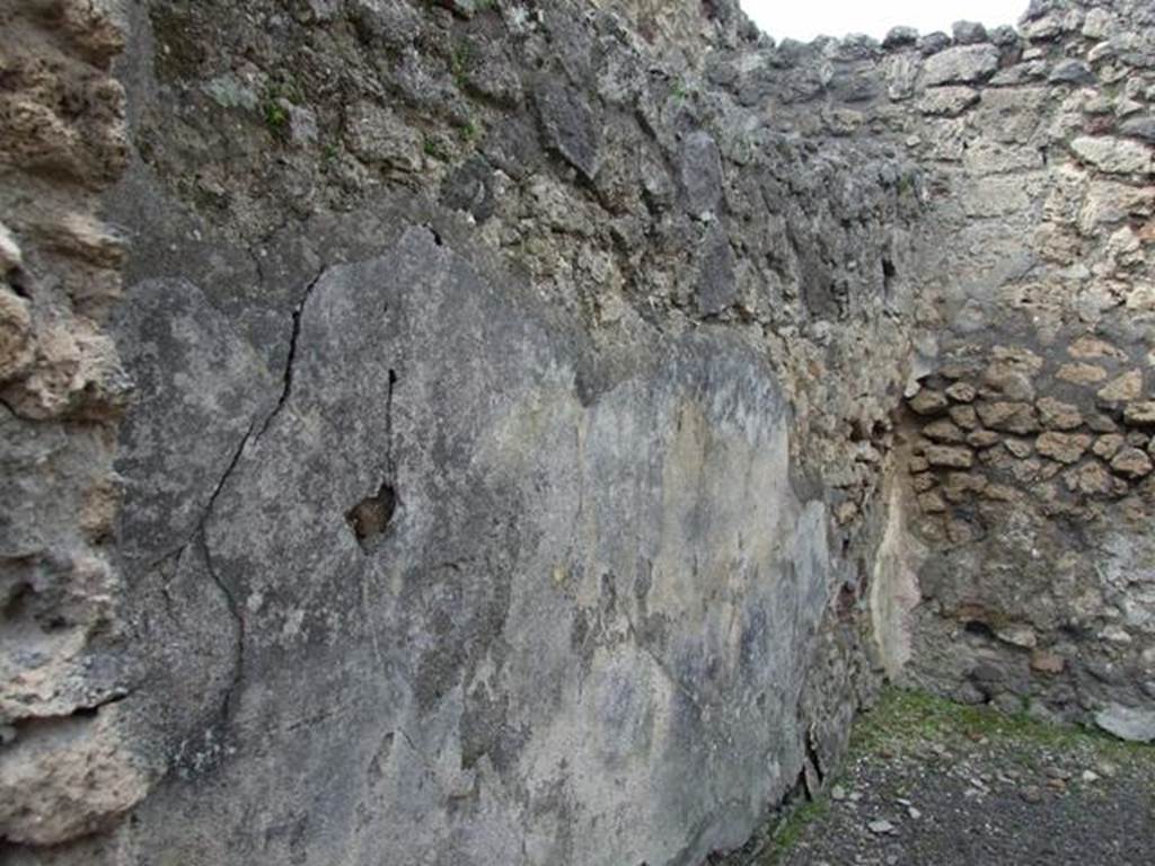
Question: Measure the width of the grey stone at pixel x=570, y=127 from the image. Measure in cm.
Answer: Close to 13.0 centimeters.

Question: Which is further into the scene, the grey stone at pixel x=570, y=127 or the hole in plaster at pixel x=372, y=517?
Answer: I'd go with the grey stone.

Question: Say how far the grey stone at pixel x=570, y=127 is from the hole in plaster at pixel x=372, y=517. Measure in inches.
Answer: The distance is about 43.1 inches.

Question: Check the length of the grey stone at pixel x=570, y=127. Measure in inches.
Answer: I'd put the grey stone at pixel x=570, y=127 at 9.7 inches.

